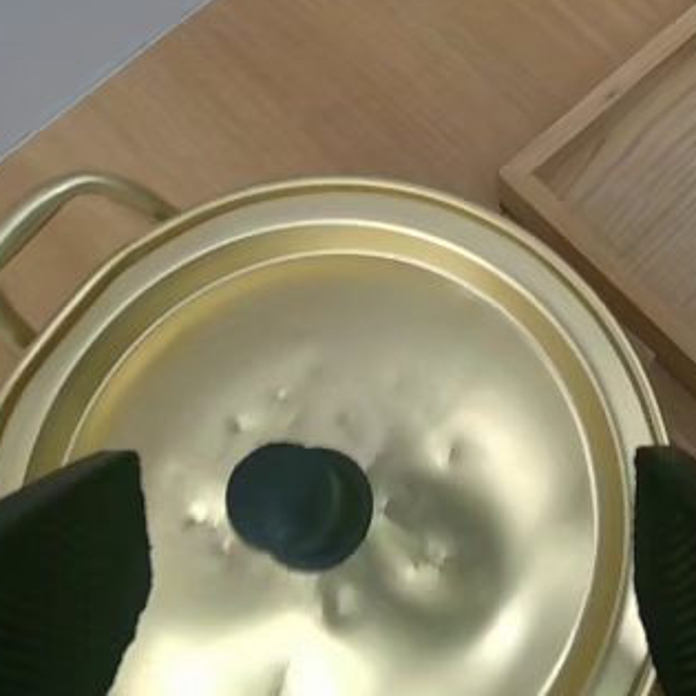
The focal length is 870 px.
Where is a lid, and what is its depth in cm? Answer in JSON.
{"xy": [392, 615], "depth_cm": 18.9}
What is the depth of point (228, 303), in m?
0.225
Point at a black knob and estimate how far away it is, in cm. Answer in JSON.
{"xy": [299, 502], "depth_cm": 17.5}
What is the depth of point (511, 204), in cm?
28.8
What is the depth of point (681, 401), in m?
0.274
